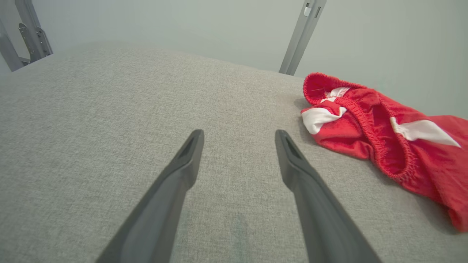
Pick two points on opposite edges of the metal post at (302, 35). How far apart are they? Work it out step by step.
Physical size ≈ 6.9 cm
Endpoints: (293, 32), (310, 39)
Size in the image = sqrt((310 - 293)^2 + (39 - 32)^2) = 18 px
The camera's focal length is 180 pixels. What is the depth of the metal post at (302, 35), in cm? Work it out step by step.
Distance = focal length * physical size / size in the image = 180 * 6.9 / 18 = 69.0 cm
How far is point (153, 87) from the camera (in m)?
0.259
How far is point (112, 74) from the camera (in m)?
0.269
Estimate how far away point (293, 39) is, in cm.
64.8
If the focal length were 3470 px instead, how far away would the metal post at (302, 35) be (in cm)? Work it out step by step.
Distance = focal length * physical size / size in the image = 3470 * 6.9 / 18 = 1330.2 cm
